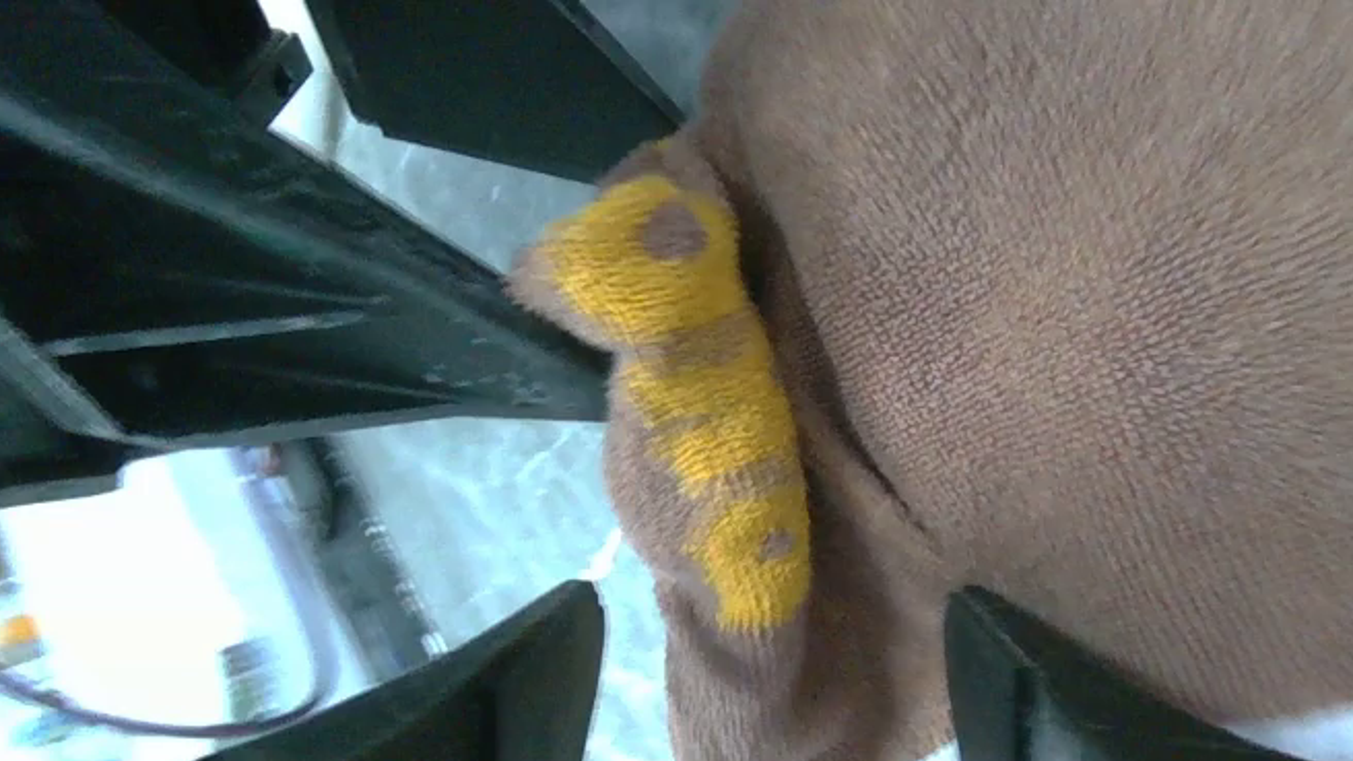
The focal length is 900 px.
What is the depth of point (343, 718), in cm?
8.8
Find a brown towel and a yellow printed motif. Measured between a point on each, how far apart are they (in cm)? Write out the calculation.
Brown towel: pixel (1189, 339), depth ≈ 11.7 cm
Yellow printed motif: pixel (642, 252), depth ≈ 12.3 cm
Offset in the image plane ≈ 7.4 cm
Depth offset = 12.3 − 11.7 = 0.6 cm
Total distance = √(offset in the image plane² + depth offset²) = √(7.4² + 0.6²) = 7.4 cm
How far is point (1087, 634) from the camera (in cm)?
13.8
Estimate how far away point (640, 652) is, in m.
0.263
